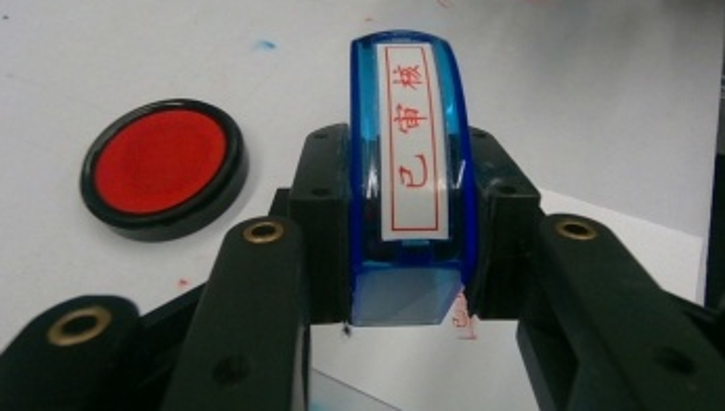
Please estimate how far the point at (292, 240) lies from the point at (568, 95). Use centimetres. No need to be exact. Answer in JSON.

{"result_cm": 19}

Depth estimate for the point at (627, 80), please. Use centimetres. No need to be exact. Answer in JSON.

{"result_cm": 22}

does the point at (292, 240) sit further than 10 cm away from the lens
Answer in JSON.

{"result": false}

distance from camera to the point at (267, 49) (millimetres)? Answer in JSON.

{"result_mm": 247}

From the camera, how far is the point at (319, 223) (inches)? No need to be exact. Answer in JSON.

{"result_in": 3}

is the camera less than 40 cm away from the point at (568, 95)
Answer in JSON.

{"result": true}

